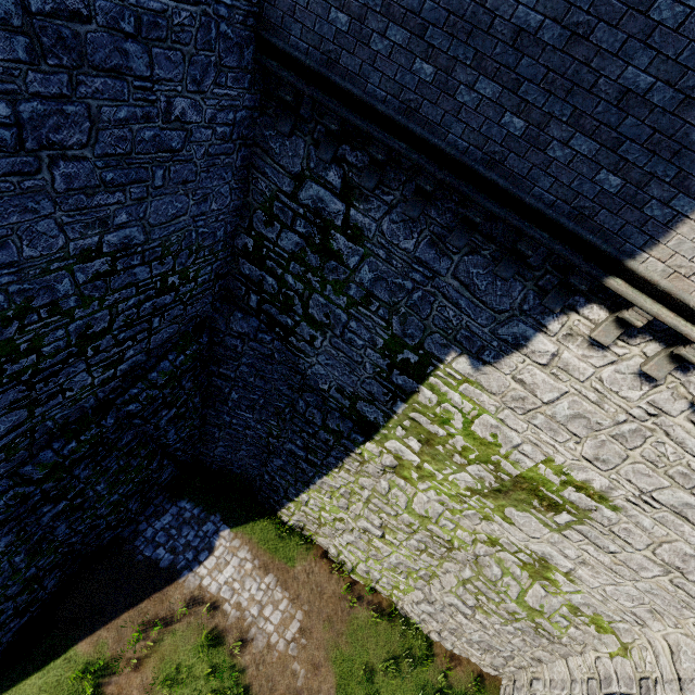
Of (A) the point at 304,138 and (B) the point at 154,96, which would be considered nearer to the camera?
(B) the point at 154,96

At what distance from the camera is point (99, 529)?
33.2ft

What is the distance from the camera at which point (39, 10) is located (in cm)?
353

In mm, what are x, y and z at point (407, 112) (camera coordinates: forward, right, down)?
(5359, 930, -3626)

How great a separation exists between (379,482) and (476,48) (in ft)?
34.2

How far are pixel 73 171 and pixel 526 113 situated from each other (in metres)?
6.21

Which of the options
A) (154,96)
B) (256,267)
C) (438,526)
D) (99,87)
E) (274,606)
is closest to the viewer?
(99,87)

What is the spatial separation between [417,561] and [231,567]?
6.26 meters

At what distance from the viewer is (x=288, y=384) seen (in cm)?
1081

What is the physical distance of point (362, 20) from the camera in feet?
16.5

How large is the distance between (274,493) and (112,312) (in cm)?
884

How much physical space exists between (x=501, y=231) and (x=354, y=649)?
1346cm

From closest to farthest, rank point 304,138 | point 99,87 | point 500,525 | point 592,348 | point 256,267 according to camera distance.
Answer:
1. point 99,87
2. point 592,348
3. point 304,138
4. point 256,267
5. point 500,525

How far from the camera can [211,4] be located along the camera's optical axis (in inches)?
194

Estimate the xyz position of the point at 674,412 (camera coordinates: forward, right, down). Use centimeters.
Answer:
(624, 588, 116)

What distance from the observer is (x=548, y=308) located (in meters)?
6.15

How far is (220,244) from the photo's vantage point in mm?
8586

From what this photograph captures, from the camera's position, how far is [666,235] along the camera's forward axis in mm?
4707

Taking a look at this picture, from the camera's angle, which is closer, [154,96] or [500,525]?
[154,96]

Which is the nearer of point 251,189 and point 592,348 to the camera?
point 592,348

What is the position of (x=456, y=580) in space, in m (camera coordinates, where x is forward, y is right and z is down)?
(11.28, 3.54, 7.56)

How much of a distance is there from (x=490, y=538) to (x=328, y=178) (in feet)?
35.0

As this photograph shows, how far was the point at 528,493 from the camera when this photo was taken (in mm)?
8766
